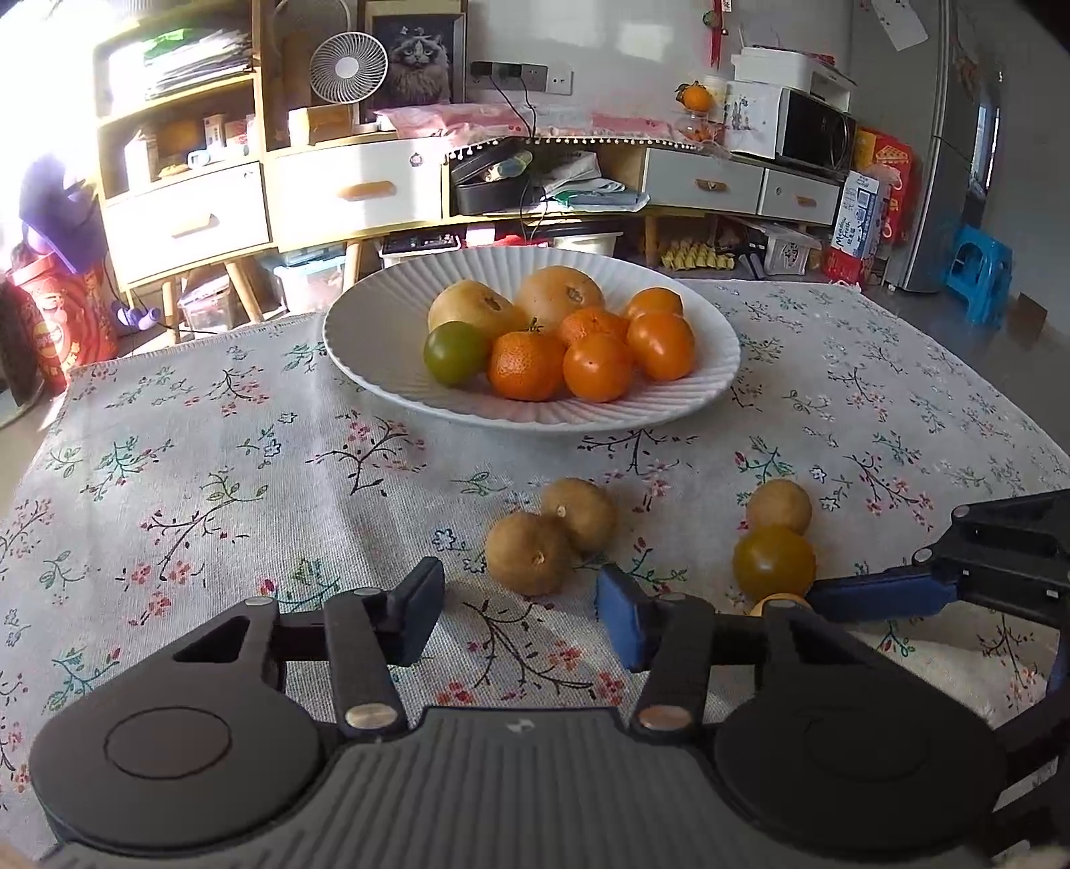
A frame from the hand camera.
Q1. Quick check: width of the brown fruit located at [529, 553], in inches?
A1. 1.1 inches

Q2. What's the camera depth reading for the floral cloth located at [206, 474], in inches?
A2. 7.4 inches

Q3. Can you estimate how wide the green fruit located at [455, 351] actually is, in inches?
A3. 1.1 inches

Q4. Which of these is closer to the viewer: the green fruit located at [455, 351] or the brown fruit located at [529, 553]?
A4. The brown fruit

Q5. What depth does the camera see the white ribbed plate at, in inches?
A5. 9.5 inches

